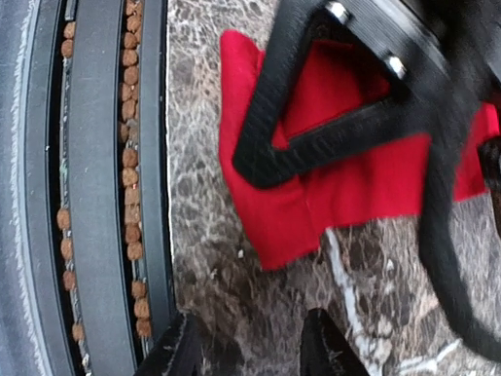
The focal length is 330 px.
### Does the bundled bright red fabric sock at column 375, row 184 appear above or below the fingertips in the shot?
above

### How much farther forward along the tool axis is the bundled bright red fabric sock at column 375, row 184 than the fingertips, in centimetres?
about 6.7 centimetres

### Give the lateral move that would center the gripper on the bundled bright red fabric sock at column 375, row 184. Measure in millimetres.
52 millimetres right

